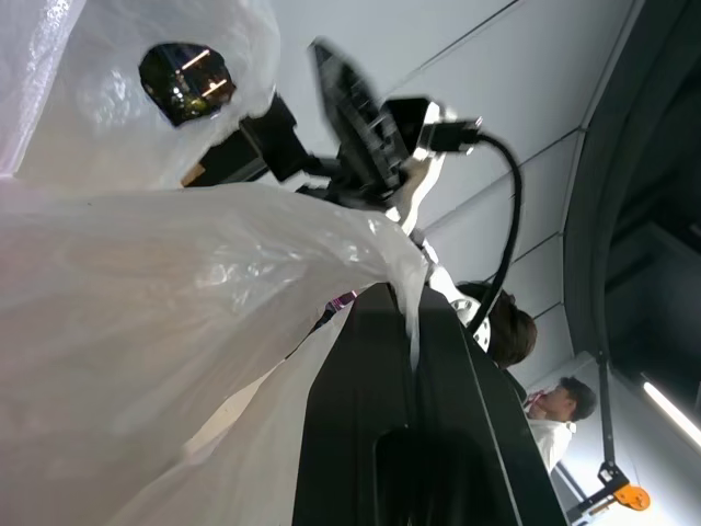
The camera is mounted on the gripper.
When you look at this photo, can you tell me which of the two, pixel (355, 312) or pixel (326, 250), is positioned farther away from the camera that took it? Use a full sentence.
Between pixel (355, 312) and pixel (326, 250), the more distant from the lens is pixel (326, 250).
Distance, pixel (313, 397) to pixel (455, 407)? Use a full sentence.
The actual distance between pixel (313, 397) and pixel (455, 407) is close to 2.1 centimetres.
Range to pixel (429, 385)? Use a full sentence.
In camera coordinates, pixel (429, 385) has a depth of 6.6 centimetres.
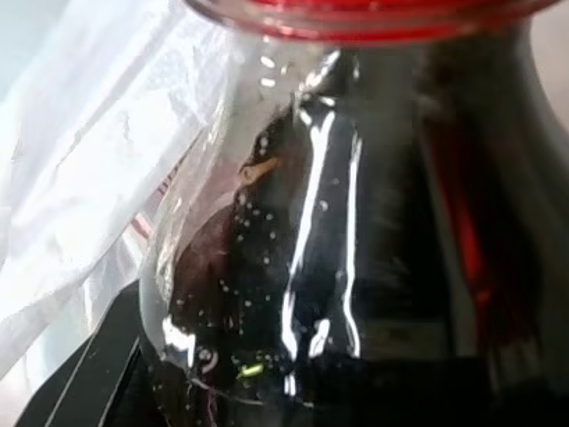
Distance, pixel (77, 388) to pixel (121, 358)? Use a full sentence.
The actual distance between pixel (77, 388) and pixel (121, 358) is close to 0.6 centimetres.
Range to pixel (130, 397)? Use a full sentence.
In camera coordinates, pixel (130, 397) has a depth of 6.5 centimetres.
